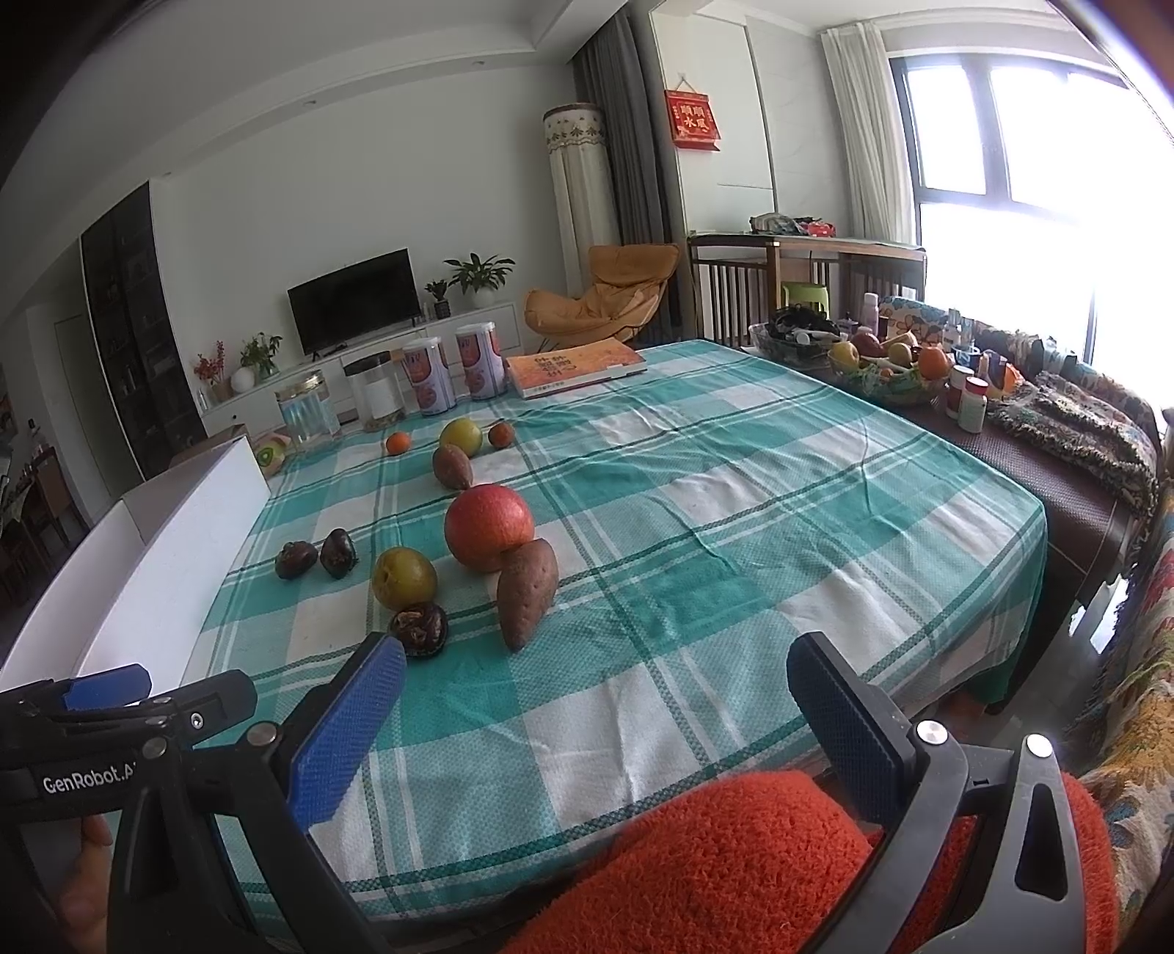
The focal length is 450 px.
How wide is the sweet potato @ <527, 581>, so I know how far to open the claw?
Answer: 3.7 cm
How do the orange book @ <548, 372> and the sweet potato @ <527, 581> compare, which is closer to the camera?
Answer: The sweet potato is closer to the camera.
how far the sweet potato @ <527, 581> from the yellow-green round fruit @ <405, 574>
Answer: ~9.1 cm
